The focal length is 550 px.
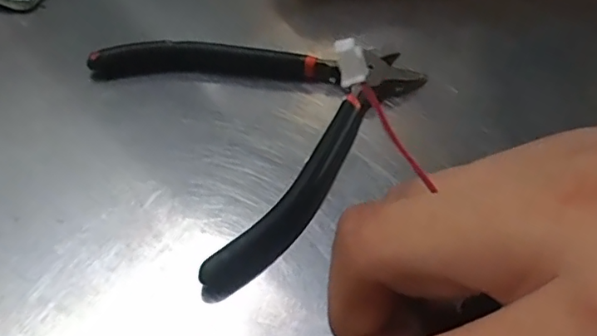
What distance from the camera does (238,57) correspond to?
257 millimetres

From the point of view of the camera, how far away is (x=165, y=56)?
9.97 inches

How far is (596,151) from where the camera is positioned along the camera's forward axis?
0.123 meters

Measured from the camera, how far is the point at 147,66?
9.96 inches

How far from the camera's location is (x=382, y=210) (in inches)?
4.89

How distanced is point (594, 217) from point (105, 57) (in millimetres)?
211

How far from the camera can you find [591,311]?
96 millimetres

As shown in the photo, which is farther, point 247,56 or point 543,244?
point 247,56

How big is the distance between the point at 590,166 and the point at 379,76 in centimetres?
14.1

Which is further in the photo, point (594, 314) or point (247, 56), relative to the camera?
point (247, 56)

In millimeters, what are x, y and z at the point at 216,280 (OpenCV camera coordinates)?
(-28, 38, 185)

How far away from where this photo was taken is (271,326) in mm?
180

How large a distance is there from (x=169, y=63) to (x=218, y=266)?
111mm

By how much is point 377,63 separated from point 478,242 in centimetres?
15.4

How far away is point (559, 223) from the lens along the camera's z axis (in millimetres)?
109

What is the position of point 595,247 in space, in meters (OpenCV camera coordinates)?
(0.056, 0.015, 0.102)

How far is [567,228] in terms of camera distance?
0.108 m

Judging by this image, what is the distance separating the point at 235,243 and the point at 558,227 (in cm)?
11.1

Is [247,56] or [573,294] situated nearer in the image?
[573,294]

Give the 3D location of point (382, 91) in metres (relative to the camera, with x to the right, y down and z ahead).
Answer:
(0.039, -0.036, 0.252)
